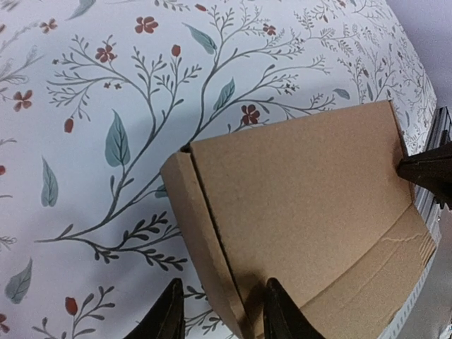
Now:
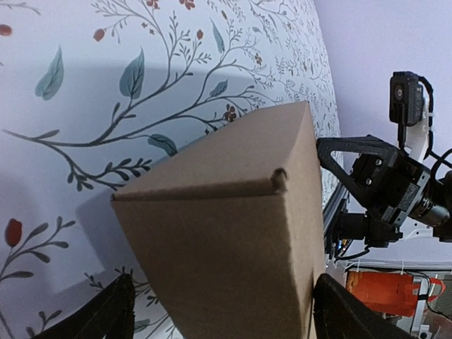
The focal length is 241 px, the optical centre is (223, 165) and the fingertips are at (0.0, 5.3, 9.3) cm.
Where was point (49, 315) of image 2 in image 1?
out of view
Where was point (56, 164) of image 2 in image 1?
[81, 250]
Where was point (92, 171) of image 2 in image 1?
[113, 244]
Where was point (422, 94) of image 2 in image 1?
out of view
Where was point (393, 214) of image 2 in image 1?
out of view
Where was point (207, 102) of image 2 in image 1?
[214, 119]
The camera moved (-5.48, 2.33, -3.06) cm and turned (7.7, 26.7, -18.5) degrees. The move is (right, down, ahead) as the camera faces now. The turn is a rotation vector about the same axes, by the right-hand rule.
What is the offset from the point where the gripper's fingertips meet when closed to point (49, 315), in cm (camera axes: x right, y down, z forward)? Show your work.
Match in image 1: out of view, so can't triangulate
Depth by eye ≈ 7.3 cm
Right of the camera ≈ -7.7 cm
Down from the camera ≈ 6.6 cm
From the fingertips = (right, down, depth) - fingertips = (-7.7, 6.6, 7.3) - (0.0, 5.3, 9.3) = (-7.7, 1.3, -2.0) cm
Between the fingers? no
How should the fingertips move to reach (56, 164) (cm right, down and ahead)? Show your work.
Match in image 1: (81, 250)
Lens distortion: too large to triangulate
Depth by eye ≈ 8.5 cm
Right of the camera ≈ -7.1 cm
Down from the camera ≈ -0.1 cm
From the fingertips = (right, down, depth) - fingertips = (-7.1, -0.1, 8.5) - (0.0, 5.3, 9.3) = (-7.1, -5.4, -0.8) cm
Between the fingers? no
